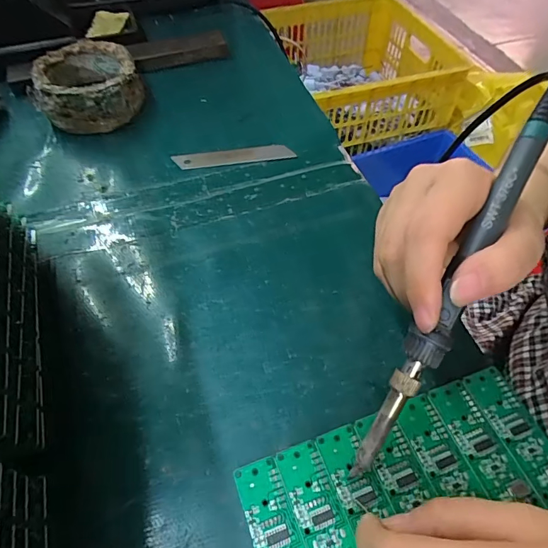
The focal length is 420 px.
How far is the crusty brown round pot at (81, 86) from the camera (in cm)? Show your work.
Edges: (32, 88), (145, 88)
True span ~ 10.3 cm
Apparent span = 145 - 32 = 113 px
Depth = focal length * true span / apparent span = 420 * 10.3 / 113 = 38.3 cm
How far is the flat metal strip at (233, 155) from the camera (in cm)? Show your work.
Edges: (175, 163), (292, 150)
True span ~ 9.7 cm
Apparent span = sqrt((292 - 175)**2 + (163 - 150)**2) = 118 px
Depth = focal length * true span / apparent span = 420 * 9.7 / 118 = 34.5 cm
